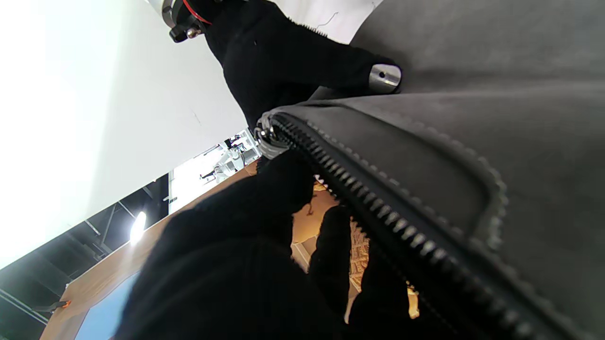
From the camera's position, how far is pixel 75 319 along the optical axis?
0.912 m

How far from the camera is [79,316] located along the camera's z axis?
0.916 m

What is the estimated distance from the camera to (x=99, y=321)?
0.839 m

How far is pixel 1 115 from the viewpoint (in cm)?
84.7

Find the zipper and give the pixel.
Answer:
[378, 208]
